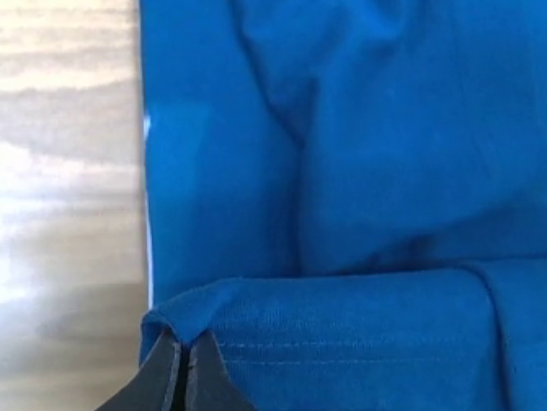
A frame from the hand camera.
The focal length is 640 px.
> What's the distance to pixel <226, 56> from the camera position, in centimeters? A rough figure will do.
22 centimeters
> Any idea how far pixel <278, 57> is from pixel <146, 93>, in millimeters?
46 millimeters
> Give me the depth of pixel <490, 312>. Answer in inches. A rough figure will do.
7 inches
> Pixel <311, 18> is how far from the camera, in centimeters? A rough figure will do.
22 centimeters
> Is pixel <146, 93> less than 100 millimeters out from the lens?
No
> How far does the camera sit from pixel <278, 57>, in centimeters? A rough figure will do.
22 centimeters
